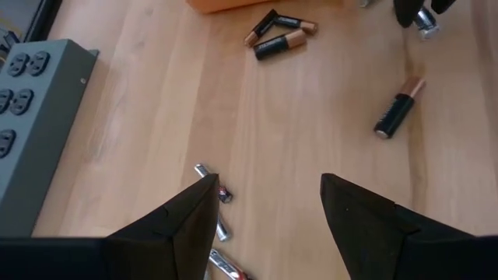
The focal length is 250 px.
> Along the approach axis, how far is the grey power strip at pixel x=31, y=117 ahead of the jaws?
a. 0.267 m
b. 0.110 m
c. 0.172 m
c
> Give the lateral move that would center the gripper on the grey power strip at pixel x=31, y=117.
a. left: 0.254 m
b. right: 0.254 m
a
